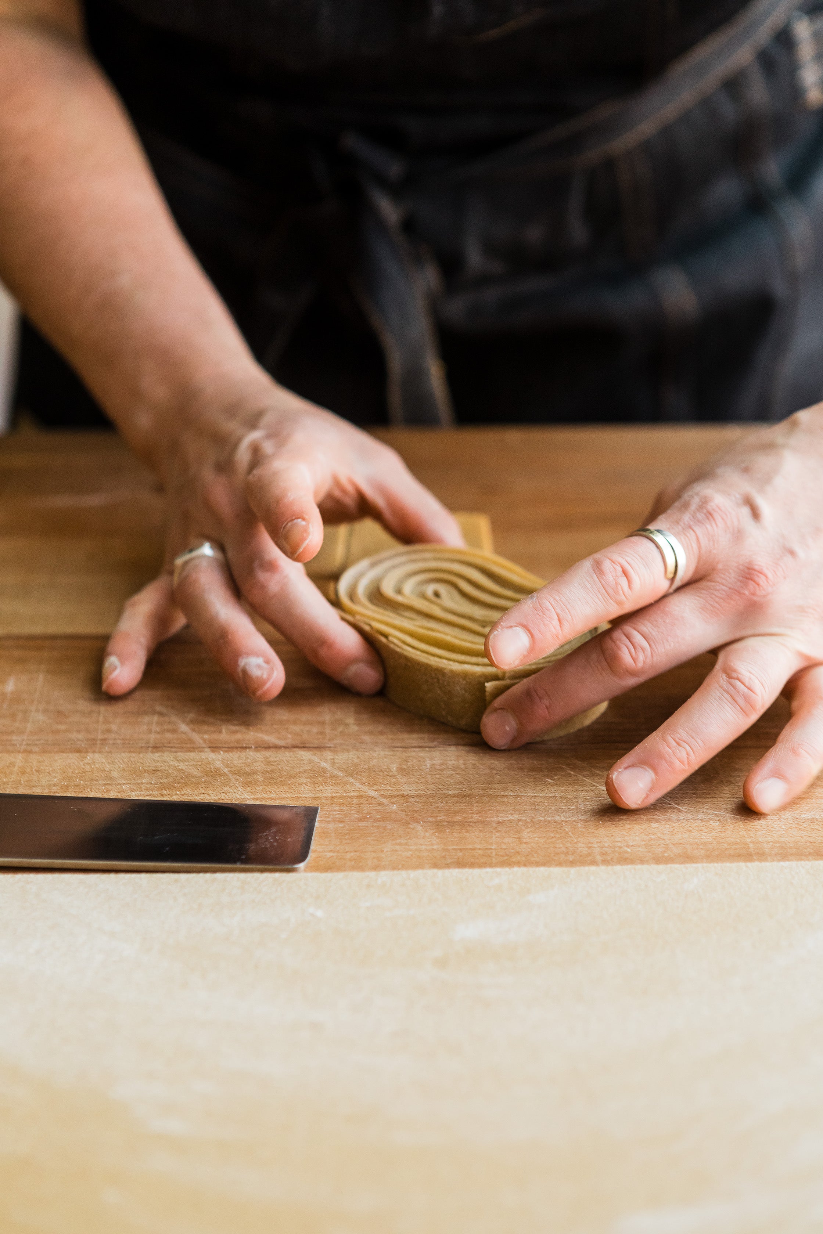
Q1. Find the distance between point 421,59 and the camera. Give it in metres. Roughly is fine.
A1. 0.63 m

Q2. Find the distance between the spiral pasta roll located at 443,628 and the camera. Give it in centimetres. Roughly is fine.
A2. 51 cm

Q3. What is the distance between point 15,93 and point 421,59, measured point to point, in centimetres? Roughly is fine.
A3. 17 cm

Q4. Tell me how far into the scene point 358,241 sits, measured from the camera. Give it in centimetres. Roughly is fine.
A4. 66 cm

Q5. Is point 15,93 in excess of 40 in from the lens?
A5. No

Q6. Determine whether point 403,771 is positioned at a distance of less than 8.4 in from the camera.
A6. No

